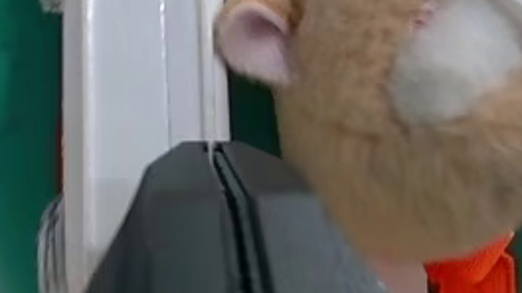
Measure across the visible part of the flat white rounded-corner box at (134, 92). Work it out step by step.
Physical span ≈ 2.5 cm
Endpoints: (64, 92), (226, 92)
Span in the image = 226 - 64 = 162 px
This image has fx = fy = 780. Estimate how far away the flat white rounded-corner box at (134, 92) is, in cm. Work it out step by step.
Distance from the camera = focal length · physical span / span in the image = 780 · 2.5 / 162 = 12.0 cm
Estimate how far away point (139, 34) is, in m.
0.121
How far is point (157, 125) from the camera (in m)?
0.119
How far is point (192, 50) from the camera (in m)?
0.122
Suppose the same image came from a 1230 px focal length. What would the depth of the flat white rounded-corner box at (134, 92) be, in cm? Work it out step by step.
Distance from the camera = focal length · physical span / span in the image = 1230 · 2.5 / 162 = 19.0 cm
